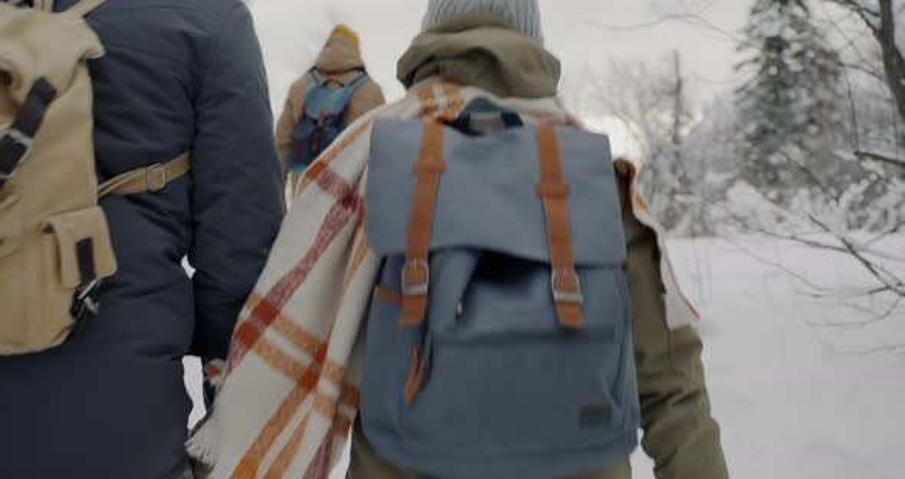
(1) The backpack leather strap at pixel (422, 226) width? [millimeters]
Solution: approx. 26 mm
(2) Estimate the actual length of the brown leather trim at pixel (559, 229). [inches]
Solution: approx. 9.7 in
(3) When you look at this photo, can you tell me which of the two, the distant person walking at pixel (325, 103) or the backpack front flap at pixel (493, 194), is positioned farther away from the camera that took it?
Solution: the distant person walking
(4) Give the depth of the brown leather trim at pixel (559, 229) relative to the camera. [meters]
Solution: approx. 0.997 m
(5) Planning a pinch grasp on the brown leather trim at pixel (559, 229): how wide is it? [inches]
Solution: approx. 1.0 in
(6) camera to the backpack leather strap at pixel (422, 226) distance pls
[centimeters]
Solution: approx. 97.6 cm
